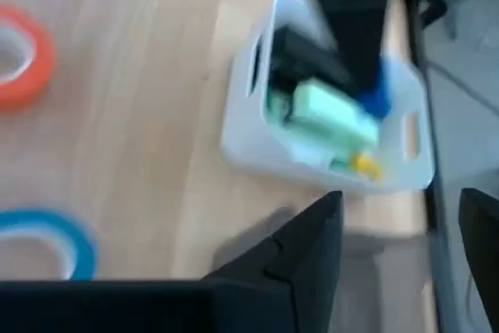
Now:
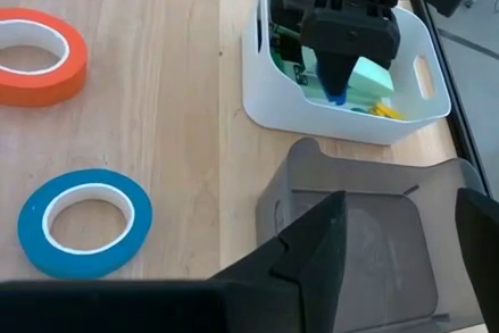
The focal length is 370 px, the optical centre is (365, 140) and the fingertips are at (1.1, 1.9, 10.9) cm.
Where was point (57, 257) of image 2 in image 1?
out of view
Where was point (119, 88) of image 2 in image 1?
[85, 101]
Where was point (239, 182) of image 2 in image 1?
[200, 229]
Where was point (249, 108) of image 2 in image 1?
[226, 146]
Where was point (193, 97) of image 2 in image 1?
[168, 123]
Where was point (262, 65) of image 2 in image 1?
[251, 110]
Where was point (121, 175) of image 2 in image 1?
[66, 215]
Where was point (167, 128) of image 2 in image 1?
[132, 156]
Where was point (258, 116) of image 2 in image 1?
[235, 155]
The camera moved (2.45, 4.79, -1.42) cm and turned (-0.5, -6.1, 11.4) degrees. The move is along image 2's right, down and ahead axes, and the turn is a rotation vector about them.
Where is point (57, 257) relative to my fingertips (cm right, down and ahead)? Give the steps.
Same point in image 1: out of view, so can't triangulate
Depth by eye ≈ 19.7 cm
Right of the camera ≈ -16.6 cm
Down from the camera ≈ 6.3 cm
Offset = (right, down, depth) − fingertips = (-16.6, 6.3, 19.7) − (1.1, 1.9, 10.9) = (-17.7, 4.4, 8.8) cm
Between the fingers? no
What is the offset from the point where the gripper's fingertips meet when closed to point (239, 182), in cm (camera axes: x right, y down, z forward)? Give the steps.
Same point in image 1: (200, 229)
Lens distortion: small
Corrected for the turn = (200, 229) rotated by (0.5, 6.1, -11.4) degrees = (265, 248)
Parallax in y = 248 − 182 = 66 px
Pixels from centre = 248 − 140 = 108 px
Depth = (focal length × move down − pixels from centre × move ahead) / parallax = (370 × 4.79 − 108 × (-1.42)) / 66 = (1772.3 − (-153.36)) / 66 = 1925.66 / 66 = 29.2 cm
Right of the camera = (x − centre x) × depth / focal length = (239 − 365) × 29.2 / 370 = -9.9 cm
Down from the camera = (y − centre y) × depth / focal length = (182 − 140) × 29.2 / 370 = 3.3 cm
Offset = (right, down, depth) − fingertips = (-9.9, 3.3, 29.2) − (1.1, 1.9, 10.9) = (-11.0, 1.4, 18.3) cm
Between the fingers? no
